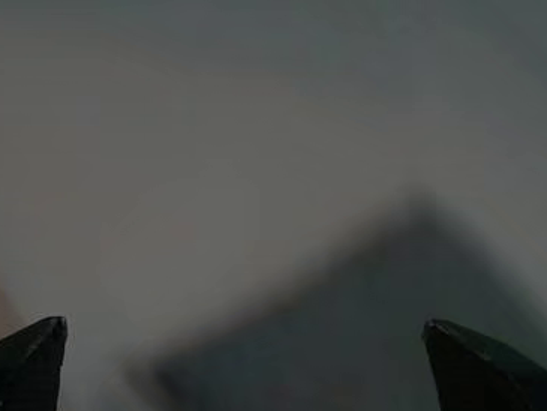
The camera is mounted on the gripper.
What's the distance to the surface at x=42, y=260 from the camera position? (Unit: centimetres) Roughly 42.7 centimetres.
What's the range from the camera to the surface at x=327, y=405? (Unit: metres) Roughly 0.417 metres.
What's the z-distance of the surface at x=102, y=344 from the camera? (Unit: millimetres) Roughly 401 millimetres.
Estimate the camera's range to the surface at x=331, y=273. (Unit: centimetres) Roughly 51.0 centimetres.
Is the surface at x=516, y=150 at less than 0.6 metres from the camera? No.
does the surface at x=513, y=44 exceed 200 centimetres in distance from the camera No.
